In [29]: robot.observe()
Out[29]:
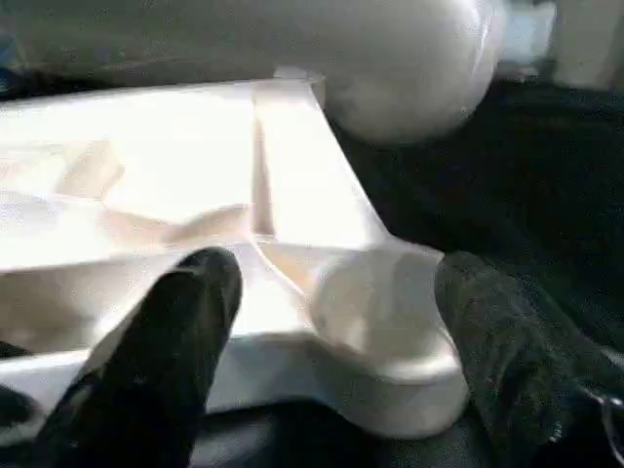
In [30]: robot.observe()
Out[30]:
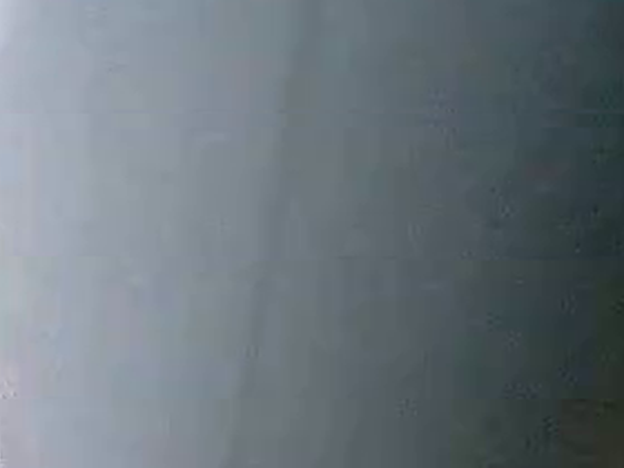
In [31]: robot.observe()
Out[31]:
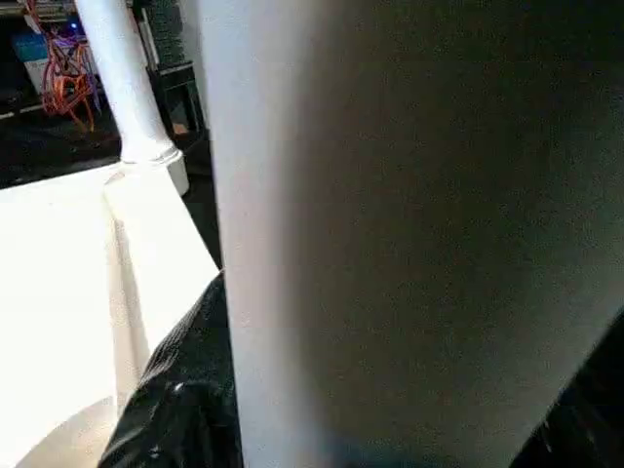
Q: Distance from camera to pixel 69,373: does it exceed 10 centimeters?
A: Yep.
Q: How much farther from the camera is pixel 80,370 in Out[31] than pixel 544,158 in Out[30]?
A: 14.8 centimeters.
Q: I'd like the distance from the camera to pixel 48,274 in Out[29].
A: 18.2 centimeters.
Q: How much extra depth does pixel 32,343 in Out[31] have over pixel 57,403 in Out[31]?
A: 3.6 centimeters.
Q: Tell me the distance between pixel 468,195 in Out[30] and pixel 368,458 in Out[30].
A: 1.6 centimeters.
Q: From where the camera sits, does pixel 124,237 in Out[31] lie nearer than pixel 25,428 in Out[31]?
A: Nope.
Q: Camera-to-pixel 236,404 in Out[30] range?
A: 4.9 centimeters.
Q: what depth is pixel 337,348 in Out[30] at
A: 4.7 centimeters.
